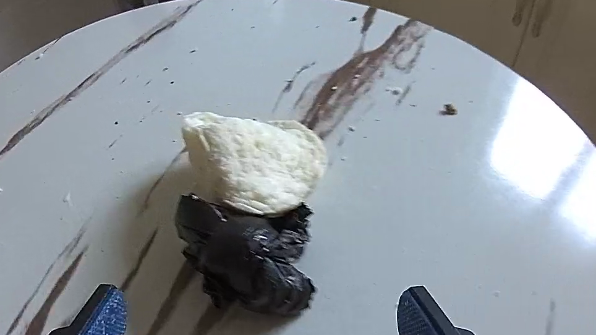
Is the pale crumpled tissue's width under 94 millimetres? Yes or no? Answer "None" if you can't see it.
Yes

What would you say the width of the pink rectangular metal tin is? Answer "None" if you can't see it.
None

